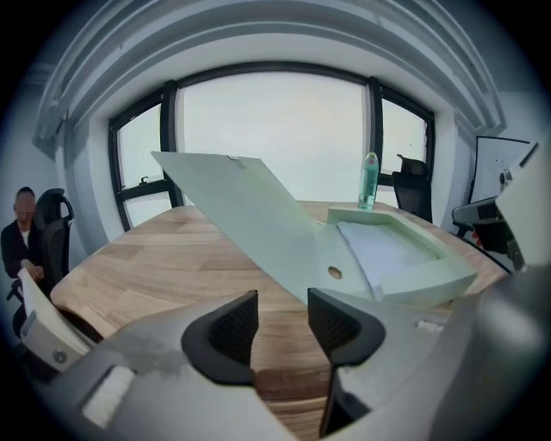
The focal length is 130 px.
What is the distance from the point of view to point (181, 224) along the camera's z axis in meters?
0.42

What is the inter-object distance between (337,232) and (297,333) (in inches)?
10.91

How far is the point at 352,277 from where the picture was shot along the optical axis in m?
0.18

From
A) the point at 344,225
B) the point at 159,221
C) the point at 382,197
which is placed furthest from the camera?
the point at 382,197

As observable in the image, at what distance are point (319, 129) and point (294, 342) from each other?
45.07 inches

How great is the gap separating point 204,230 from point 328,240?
36.0cm

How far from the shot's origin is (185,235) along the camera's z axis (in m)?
0.34

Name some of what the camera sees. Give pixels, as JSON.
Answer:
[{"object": "seated person", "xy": [26, 232]}]

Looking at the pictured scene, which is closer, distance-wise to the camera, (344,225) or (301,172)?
(344,225)

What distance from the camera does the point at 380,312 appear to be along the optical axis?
45 mm

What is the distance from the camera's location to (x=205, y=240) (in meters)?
0.31

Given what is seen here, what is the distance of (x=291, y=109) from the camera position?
2.540 feet

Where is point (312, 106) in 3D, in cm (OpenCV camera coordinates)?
(25.9, -87.8, 76.1)

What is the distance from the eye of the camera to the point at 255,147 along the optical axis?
0.88 metres

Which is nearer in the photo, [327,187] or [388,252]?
[388,252]

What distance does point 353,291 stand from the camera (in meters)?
0.16

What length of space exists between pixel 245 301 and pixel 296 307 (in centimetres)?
10.4

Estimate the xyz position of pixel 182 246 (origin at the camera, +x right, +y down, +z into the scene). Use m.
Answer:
(-0.244, 0.060, 0.282)
